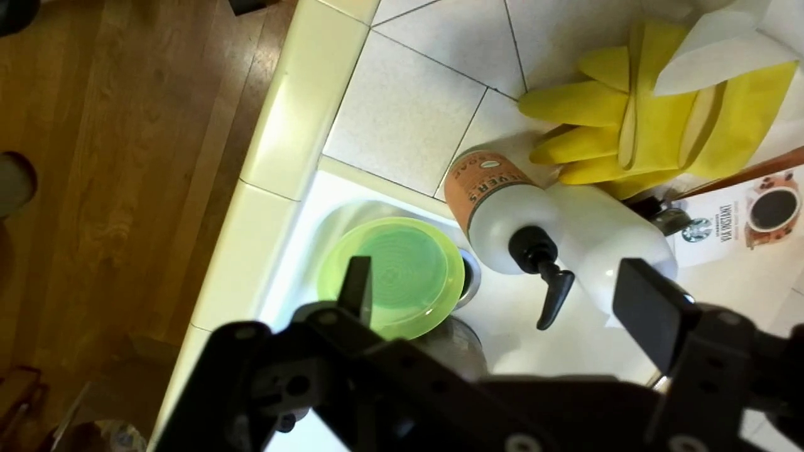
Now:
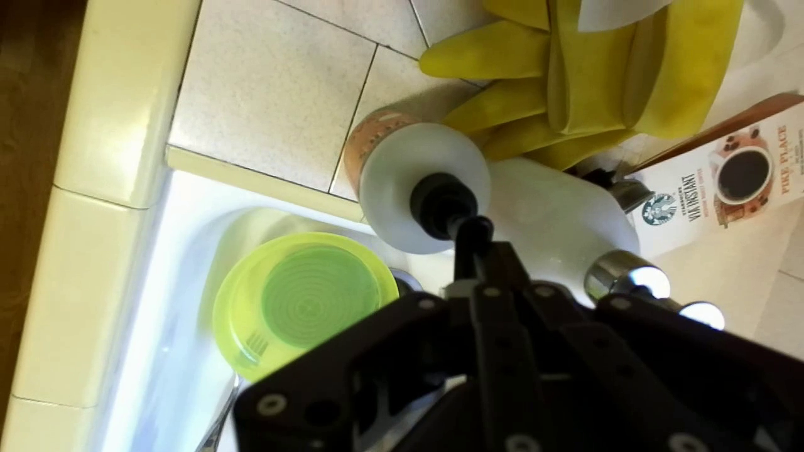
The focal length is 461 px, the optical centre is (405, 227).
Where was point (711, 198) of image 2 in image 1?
[742, 225]
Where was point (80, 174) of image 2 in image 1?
[260, 173]
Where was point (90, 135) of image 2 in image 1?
[270, 146]
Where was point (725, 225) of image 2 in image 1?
[751, 247]
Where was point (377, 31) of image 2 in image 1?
[489, 77]
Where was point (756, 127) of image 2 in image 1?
[790, 171]
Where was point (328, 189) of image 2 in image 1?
[433, 195]
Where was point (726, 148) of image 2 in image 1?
[762, 186]
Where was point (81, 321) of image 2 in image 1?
[245, 277]
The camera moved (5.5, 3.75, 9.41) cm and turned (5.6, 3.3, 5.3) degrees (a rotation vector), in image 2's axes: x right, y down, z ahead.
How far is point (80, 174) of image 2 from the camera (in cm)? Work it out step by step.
Match in image 1: (260, 173)
Lens distortion: small
With the camera's turn undone = (260, 173) rotated by (-5.6, -3.3, -5.3) degrees = (229, 233)
Shift in x = 229 - 80 = 149 px
Pixels from centre = 229 - 405 = -176 px
Depth = (focal length · move right - pixels from centre · move ahead) / shift = (461 · 5.5 - (-176) · 9.41) / 149 = (2535.5 - (-1656.16)) / 149 = 4191.66 / 149 = 28.1 cm
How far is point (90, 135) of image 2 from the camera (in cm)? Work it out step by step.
Match in image 1: (270, 146)
Lens distortion: small
With the camera's turn undone = (270, 146) rotated by (-5.6, -3.3, -5.3) degrees = (237, 205)
Shift in x = 237 - 90 = 147 px
Pixels from centre = 237 - 405 = -168 px
Depth = (focal length · move right - pixels from centre · move ahead) / shift = (461 · 5.5 - (-168) · 9.41) / 147 = (2535.5 - (-1580.88)) / 147 = 4116.38 / 147 = 28.0 cm
